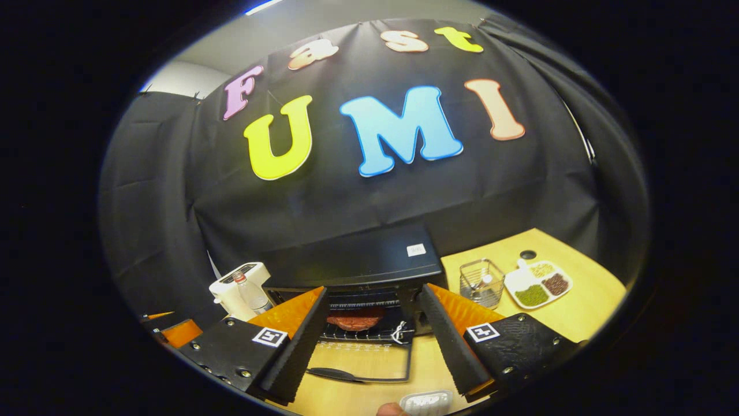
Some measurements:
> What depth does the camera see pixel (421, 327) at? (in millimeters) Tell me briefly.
Seen from the camera, pixel (421, 327) lies at a depth of 250mm.
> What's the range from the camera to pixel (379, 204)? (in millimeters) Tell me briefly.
In this image, the depth of pixel (379, 204) is roughly 554mm.
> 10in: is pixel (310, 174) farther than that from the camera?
Yes.
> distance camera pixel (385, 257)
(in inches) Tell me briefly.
The distance from the camera to pixel (385, 257) is 12.0in.
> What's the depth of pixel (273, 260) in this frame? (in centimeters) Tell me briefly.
Pixel (273, 260) lies at roughly 65.7cm from the camera.
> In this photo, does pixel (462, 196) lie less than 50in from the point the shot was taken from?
Yes.
